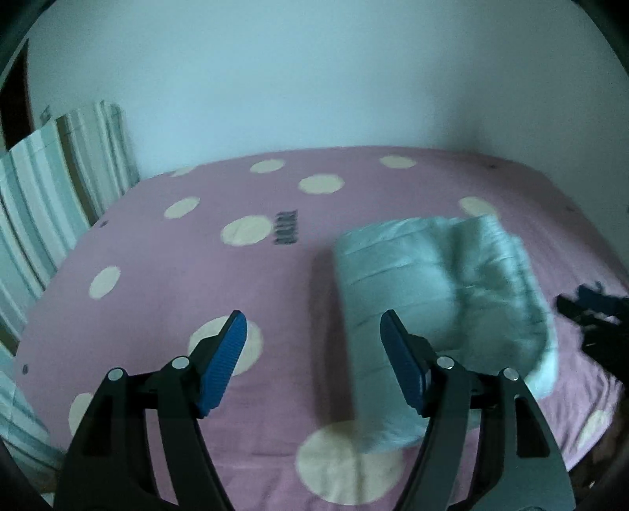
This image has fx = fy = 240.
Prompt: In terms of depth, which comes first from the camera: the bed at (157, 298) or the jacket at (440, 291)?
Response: The jacket.

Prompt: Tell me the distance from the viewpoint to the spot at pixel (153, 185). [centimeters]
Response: 76.0cm.

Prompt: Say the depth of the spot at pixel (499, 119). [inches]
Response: 25.4in.

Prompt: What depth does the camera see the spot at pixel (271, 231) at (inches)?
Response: 18.1in.

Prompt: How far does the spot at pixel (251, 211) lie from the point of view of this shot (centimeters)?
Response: 52.3cm.

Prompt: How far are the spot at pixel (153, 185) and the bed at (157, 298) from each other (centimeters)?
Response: 64.1cm.

